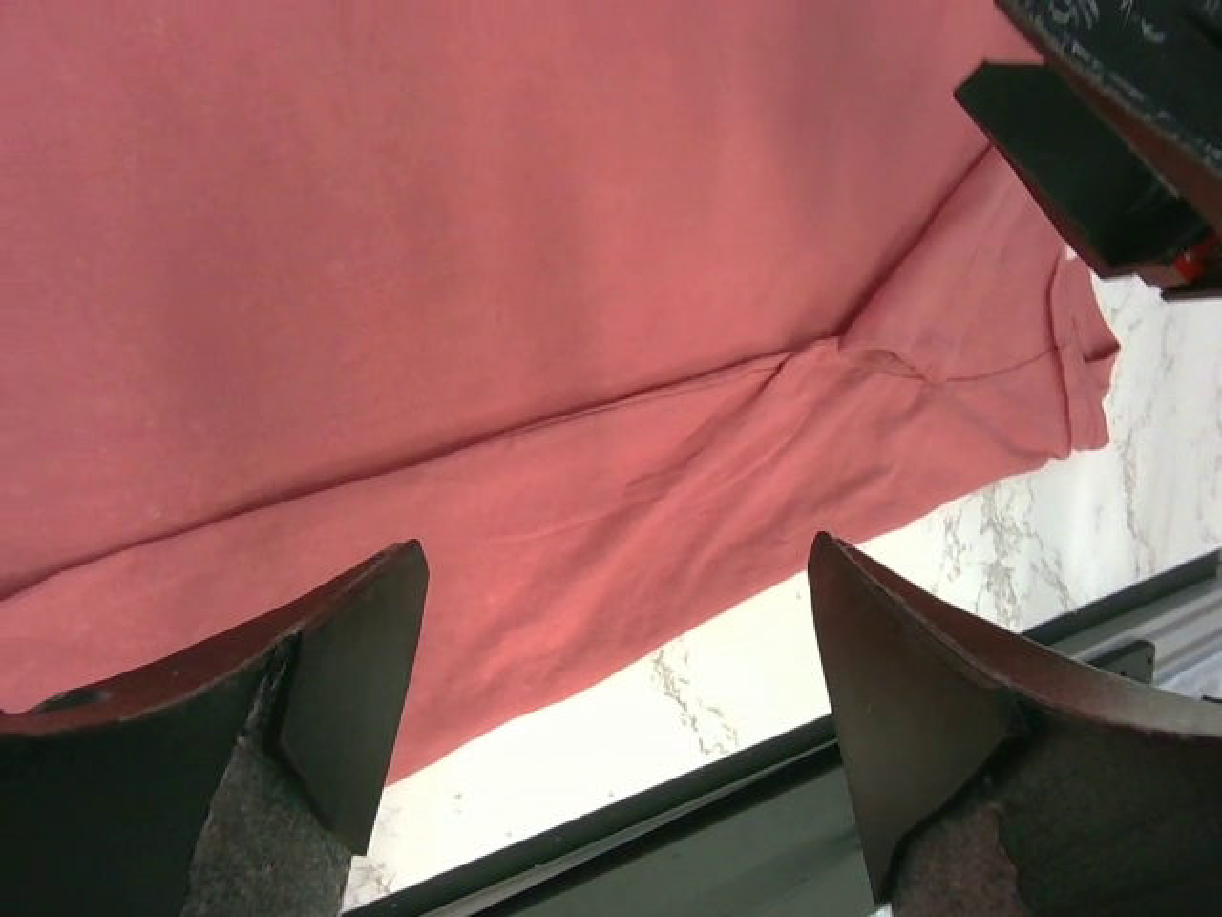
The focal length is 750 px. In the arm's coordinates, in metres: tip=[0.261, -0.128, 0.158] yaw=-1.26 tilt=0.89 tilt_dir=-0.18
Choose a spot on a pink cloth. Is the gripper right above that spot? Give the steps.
Pink cloth: pixel (604, 300)
Going straight down, the gripper lands at: (418, 470)
Error right in the picture: about 0.078 m
Error up in the picture: about 0.063 m
Picture right, in the arm's axes = (cos(yaw), sin(yaw)) = (cos(-1.26), sin(-1.26)) = (0.306, -0.952)
Picture up, in the arm's axes = (-sin(yaw), cos(yaw)) = (0.952, 0.306)
Move = error right * picture right + error up * picture up = 0.078 * (0.306, -0.952) + 0.063 * (0.952, 0.306) = (0.084, -0.055) m
New position = tip + move = (0.261, -0.128) + (0.084, -0.055) = (0.345, -0.183) m
Length of the move = sqrt(0.084^2 + (-0.055)^2) = 0.100 m
Lined up (within 0.02 m)? 0.100 >= 0.02, so no
